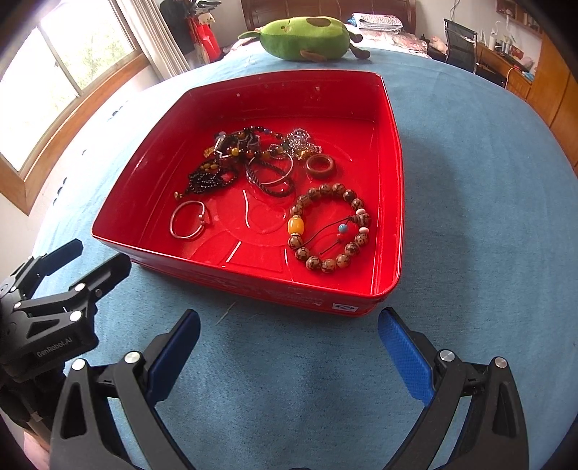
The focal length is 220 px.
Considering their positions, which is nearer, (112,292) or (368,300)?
(368,300)

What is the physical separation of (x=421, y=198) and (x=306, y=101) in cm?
17.2

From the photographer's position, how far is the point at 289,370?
0.14m

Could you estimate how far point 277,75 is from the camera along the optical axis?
19.8 cm

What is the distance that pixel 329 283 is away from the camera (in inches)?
6.34

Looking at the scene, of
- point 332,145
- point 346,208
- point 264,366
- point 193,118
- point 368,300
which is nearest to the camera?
point 368,300

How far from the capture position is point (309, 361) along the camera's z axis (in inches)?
5.61

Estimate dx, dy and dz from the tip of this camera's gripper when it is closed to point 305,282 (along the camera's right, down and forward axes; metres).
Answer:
(0.011, -0.010, 0.036)

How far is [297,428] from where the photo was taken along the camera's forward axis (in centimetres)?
12.3

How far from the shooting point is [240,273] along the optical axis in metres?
0.10

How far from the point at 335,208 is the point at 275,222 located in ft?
0.17

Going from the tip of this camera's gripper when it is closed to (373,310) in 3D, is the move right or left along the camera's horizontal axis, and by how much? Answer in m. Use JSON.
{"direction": "right", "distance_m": 0.060}

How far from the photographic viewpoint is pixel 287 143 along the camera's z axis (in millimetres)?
216

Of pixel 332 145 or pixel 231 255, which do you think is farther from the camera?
pixel 332 145

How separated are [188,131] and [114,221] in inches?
6.39

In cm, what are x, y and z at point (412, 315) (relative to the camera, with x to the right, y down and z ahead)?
(9.2, 5.1, 14.1)

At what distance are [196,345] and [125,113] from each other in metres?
0.72

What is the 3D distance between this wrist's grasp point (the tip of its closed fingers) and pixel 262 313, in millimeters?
41

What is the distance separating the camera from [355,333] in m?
0.14

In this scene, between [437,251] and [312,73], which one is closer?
[437,251]

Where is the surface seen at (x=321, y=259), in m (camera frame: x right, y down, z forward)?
(0.025, 0.010, 0.169)

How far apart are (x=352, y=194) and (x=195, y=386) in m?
0.21

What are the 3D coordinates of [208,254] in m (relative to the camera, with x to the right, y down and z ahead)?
(-0.072, 0.007, 0.190)

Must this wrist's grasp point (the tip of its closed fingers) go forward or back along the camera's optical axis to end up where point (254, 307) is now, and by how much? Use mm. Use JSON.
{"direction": "forward", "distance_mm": 35}

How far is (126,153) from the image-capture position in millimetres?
313

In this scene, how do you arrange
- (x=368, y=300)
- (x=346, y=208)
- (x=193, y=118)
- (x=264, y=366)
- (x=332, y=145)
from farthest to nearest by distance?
1. (x=193, y=118)
2. (x=332, y=145)
3. (x=346, y=208)
4. (x=264, y=366)
5. (x=368, y=300)

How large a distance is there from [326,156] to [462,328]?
198 mm
